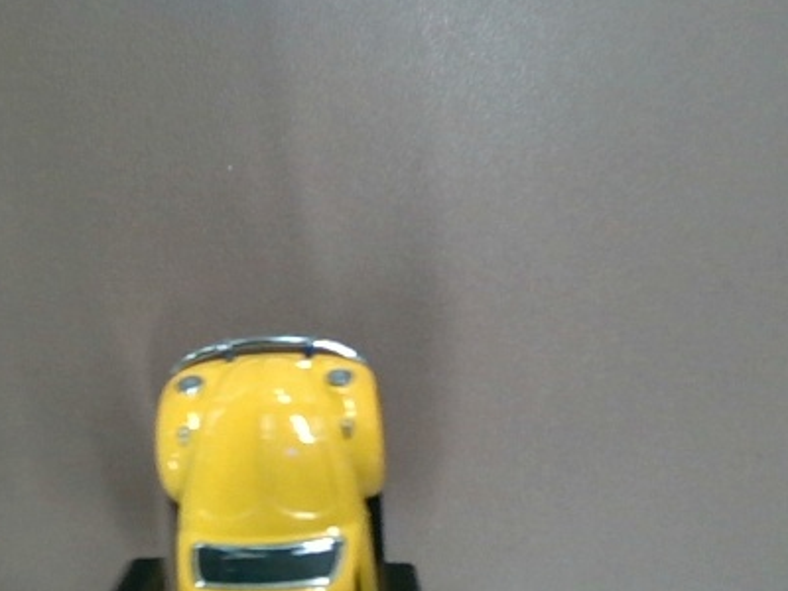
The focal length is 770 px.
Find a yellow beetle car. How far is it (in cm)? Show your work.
Position in the image: (270, 422)
Endpoints: (176, 568), (377, 565)
Span in pixels = √((377 − 176)² + (568 − 565)²) = 201 px
Actual span ≈ 3.8 cm
Distance from the camera = focal length × actual span / span in pixels = 770 × 3.8 / 201 = 14.6 cm
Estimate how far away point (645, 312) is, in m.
0.169
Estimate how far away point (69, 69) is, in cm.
16.7
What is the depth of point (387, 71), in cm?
16.6
